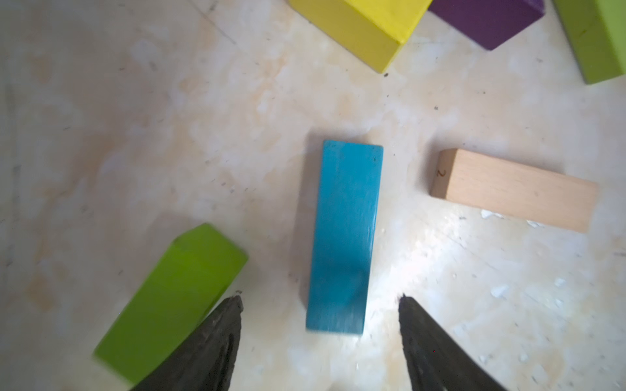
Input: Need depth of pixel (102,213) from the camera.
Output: Around 12 centimetres
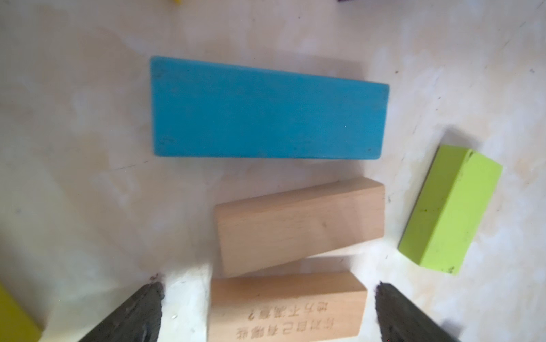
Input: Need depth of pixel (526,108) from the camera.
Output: Around 14 centimetres
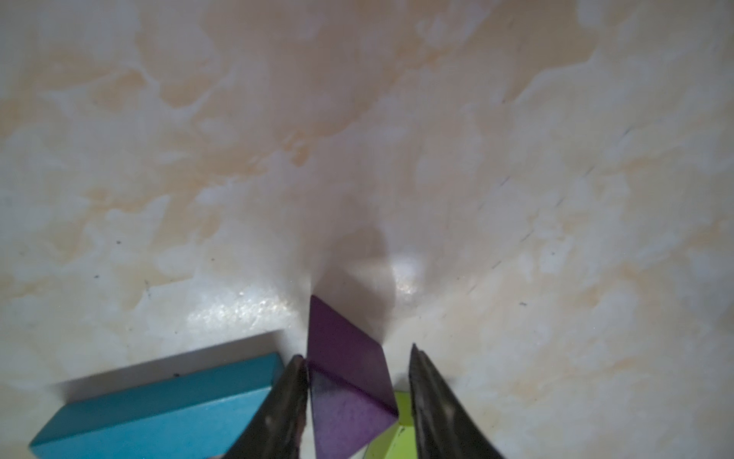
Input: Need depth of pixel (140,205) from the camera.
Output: Around 8 centimetres
